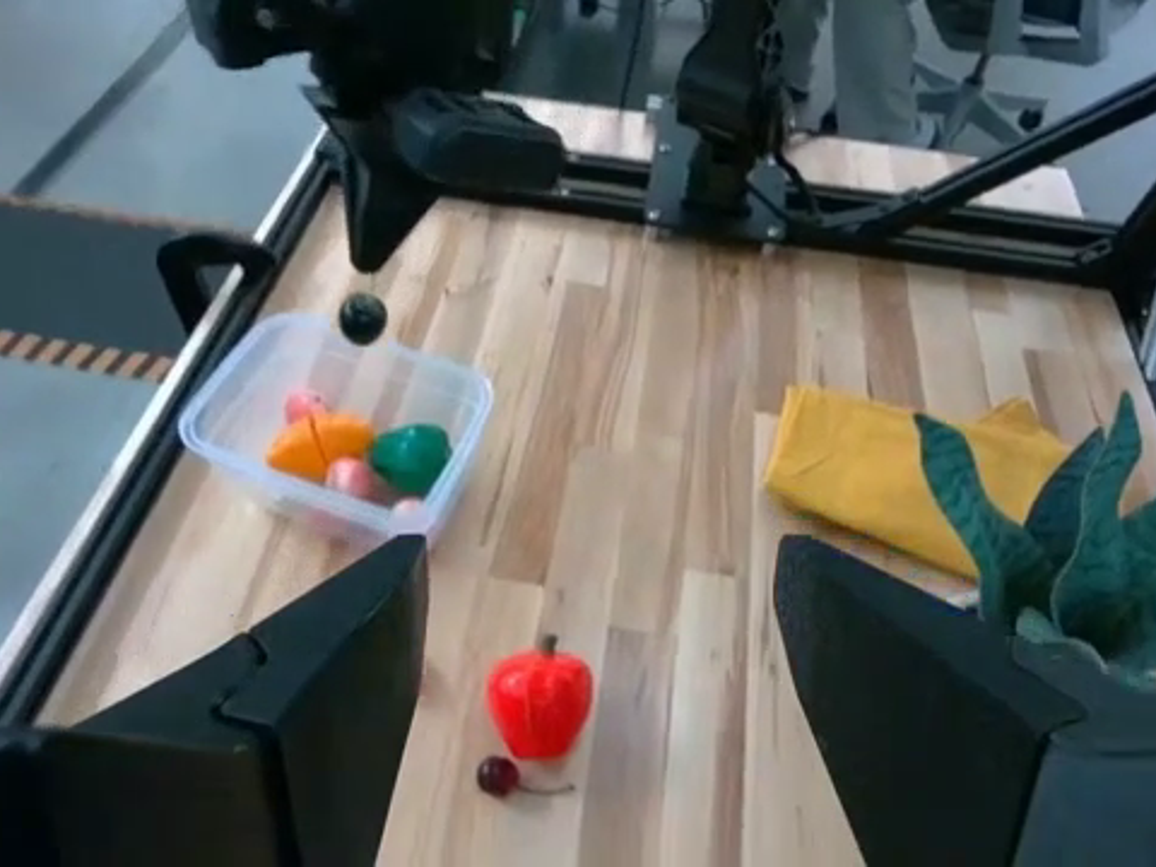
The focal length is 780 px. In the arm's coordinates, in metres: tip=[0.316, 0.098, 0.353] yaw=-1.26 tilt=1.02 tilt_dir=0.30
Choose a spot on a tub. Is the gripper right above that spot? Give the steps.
Tub: at (229, 453)
Going straight down, the gripper lands: below the picture
Offset right in the picture ~ -0.202 m
Offset up in the picture ~ 0.239 m
Picture right, in the arm's axes = (cos(yaw), sin(yaw)) = (cos(-1.26), sin(-1.26)) = (0.306, -0.952)
Picture up, in the arm's axes = (-sin(yaw), cos(yaw)) = (0.952, 0.306)
Move = offset right * picture right + offset up * picture up = -0.202 * (0.306, -0.952) + 0.239 * (0.952, 0.306) = (0.166, 0.265) m
Goal = tip + move = (0.316, 0.098) + (0.166, 0.265) = (0.482, 0.363) m
Length of the move = sqrt(0.166**2 + 0.265**2) = 0.313 m
Lined up (within 0.02 m)? 0.313 >= 0.02, so no
